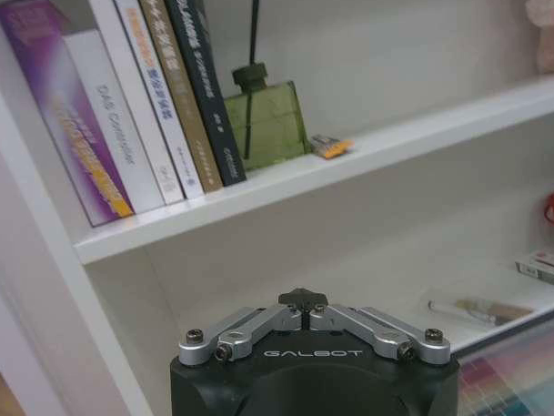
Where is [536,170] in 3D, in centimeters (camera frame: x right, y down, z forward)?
(50.8, -7.3, 68.8)

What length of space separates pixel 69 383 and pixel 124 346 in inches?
13.66

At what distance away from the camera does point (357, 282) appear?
0.646 metres

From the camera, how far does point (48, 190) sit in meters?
0.292

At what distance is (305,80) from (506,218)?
48.4cm

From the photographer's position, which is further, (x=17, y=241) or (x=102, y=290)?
(x=17, y=241)

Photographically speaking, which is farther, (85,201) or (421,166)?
(421,166)

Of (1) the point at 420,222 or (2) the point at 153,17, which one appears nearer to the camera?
(2) the point at 153,17

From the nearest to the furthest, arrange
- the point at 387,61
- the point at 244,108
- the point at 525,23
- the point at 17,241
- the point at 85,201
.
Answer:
the point at 85,201 → the point at 244,108 → the point at 17,241 → the point at 387,61 → the point at 525,23

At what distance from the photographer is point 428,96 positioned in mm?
606

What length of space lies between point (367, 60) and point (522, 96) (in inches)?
9.10

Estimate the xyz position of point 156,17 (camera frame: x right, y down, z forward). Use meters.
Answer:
(-0.109, -0.172, 0.327)

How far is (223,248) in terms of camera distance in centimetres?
57.8

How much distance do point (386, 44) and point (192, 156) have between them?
395 mm

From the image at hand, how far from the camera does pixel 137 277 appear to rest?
0.458m

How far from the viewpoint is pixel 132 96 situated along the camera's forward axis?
13.22 inches

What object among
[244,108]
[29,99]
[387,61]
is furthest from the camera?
[387,61]

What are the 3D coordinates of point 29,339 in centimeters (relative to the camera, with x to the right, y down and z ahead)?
(-37.7, 20.1, 54.3)

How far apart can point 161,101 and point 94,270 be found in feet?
0.554

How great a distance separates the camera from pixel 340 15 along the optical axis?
0.548m

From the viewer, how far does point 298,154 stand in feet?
1.451

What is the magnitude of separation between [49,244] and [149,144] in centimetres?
12.4

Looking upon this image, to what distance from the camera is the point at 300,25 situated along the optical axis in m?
0.538
